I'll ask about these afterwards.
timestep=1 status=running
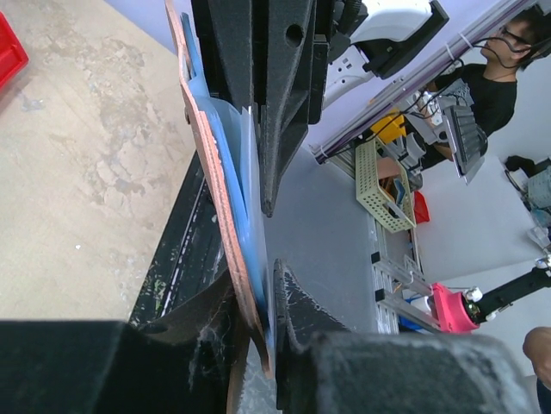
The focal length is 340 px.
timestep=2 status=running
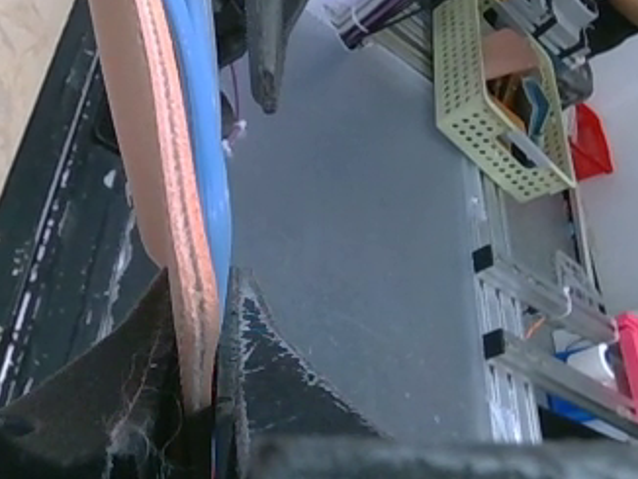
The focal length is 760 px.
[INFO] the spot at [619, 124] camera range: 361 cm
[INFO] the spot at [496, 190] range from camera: 108 cm
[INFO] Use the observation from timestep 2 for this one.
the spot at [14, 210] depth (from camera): 54 cm
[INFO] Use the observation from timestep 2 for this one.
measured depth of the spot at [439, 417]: 78 cm
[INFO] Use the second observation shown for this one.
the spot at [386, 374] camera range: 75 cm
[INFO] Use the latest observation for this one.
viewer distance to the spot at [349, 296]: 76 cm
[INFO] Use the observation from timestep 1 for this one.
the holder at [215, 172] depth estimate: 10 cm
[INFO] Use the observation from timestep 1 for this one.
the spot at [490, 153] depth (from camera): 316 cm
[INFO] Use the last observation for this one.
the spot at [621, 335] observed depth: 108 cm
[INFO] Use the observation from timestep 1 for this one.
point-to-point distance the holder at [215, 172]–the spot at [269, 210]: 6 cm
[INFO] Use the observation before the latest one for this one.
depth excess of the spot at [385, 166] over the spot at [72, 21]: 45 cm
